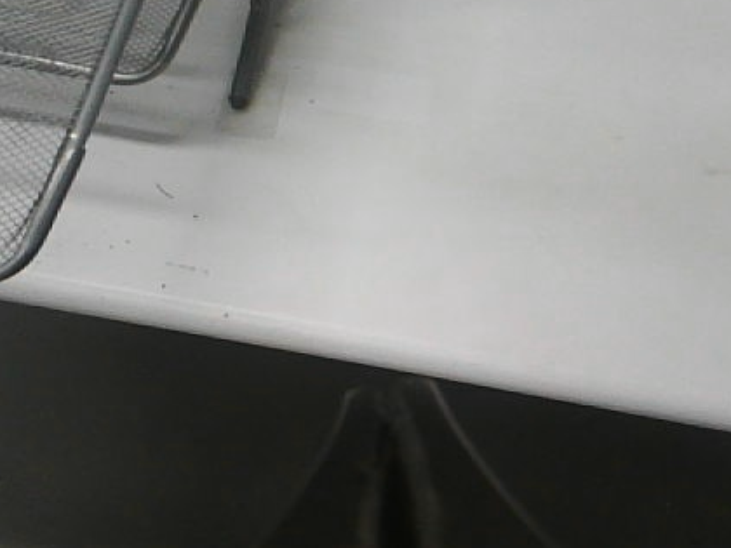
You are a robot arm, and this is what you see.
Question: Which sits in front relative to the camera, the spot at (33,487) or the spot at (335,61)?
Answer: spot at (335,61)

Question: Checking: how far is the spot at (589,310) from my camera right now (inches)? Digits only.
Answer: 15.5

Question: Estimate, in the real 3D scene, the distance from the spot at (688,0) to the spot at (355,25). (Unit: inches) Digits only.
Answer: 7.4

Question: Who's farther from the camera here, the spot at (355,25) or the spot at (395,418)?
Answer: spot at (355,25)

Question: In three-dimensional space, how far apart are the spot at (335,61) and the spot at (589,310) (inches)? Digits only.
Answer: 7.2

